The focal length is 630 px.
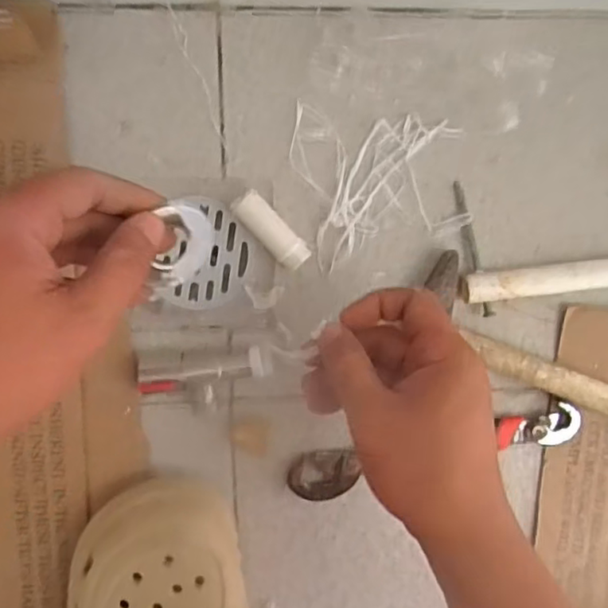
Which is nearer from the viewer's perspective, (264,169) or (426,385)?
(426,385)

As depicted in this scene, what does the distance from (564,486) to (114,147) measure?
397mm

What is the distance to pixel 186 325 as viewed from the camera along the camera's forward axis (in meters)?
0.435

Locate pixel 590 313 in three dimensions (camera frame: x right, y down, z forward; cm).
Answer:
(20.2, 0.6, 44.2)

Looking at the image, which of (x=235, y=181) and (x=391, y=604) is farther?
(x=391, y=604)

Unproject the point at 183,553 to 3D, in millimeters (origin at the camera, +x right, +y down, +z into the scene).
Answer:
(-76, 156, 394)

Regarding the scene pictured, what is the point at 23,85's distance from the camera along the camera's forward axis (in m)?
0.396

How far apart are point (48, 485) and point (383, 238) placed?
0.933 ft

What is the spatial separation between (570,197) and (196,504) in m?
0.329

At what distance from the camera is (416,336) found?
33.2 cm

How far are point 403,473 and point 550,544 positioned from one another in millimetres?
237

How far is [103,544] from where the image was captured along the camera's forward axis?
399mm

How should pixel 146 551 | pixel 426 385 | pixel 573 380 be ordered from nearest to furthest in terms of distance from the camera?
pixel 426 385, pixel 146 551, pixel 573 380

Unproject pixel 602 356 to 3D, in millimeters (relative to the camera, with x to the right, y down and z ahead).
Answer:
(212, 38, 446)

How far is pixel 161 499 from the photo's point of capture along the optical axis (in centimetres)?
40.1

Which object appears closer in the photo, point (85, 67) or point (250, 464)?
point (85, 67)

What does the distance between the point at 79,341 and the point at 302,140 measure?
0.232 m

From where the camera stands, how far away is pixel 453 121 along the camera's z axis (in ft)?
1.381

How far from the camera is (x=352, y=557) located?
18.14 inches

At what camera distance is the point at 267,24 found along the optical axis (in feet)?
1.350

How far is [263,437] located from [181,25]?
0.927 feet

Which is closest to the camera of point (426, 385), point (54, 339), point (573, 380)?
point (54, 339)

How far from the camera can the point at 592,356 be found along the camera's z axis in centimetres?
44.7
